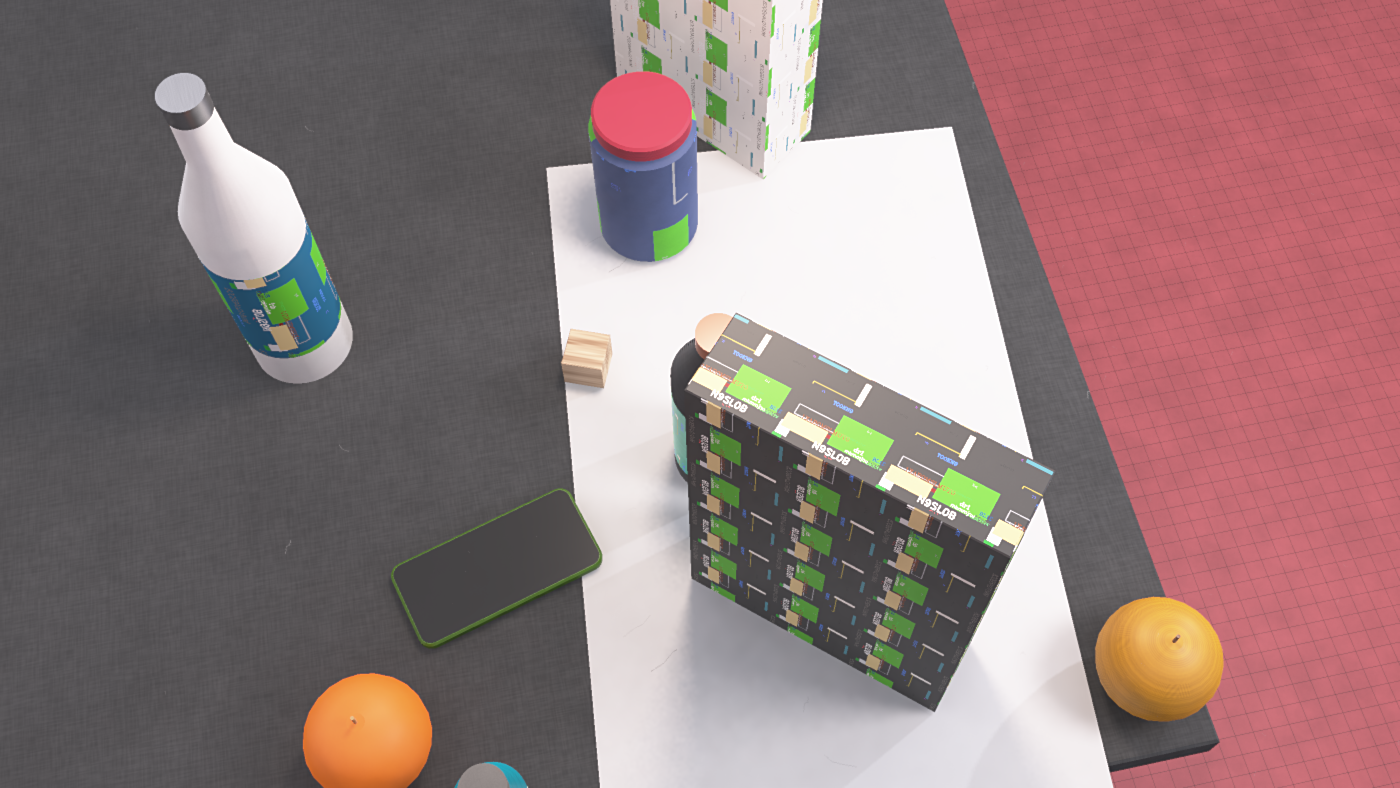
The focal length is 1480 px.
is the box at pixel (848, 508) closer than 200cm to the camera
Yes.

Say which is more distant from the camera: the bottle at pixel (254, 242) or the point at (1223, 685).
Looks like the point at (1223, 685).

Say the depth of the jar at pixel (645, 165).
I'd say 106.8cm.

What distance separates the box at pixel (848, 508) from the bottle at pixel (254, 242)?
Approximately 43.7cm.

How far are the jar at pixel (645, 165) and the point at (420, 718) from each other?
I get 41.5cm.

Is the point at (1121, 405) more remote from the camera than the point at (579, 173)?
Yes.

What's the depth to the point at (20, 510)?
The camera is 109.0cm from the point at (20, 510).

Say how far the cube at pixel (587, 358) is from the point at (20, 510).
Approximately 43.1cm.

